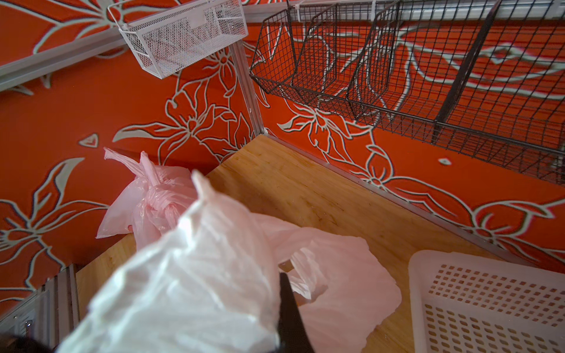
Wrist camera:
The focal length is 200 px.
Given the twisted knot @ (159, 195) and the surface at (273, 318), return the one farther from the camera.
twisted knot @ (159, 195)
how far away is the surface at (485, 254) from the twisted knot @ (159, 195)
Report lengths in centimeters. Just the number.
65.7
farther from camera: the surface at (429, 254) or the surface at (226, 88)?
surface at (226, 88)
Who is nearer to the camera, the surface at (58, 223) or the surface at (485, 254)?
surface at (485, 254)
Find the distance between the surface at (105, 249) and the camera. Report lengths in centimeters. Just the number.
63.0
